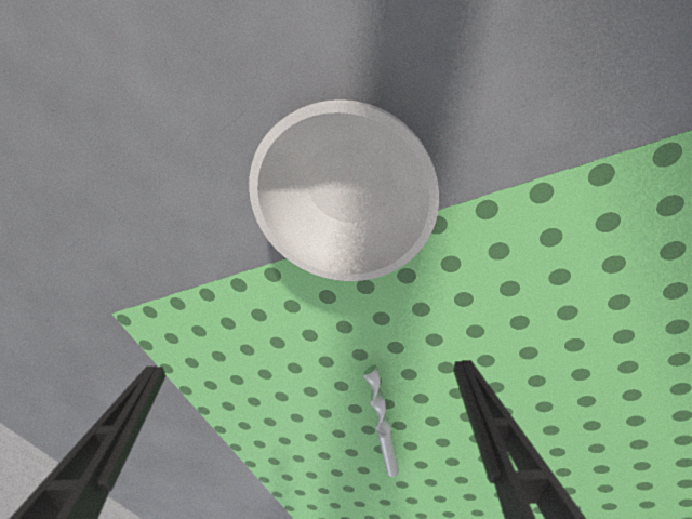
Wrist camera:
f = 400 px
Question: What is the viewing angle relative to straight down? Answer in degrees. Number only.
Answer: 34

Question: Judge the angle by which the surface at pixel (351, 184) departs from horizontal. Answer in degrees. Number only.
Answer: 0

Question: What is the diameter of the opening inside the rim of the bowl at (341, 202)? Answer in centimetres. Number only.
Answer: 9

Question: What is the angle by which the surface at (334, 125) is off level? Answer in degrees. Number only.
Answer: 36

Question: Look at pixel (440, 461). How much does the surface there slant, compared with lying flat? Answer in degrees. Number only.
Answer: 0

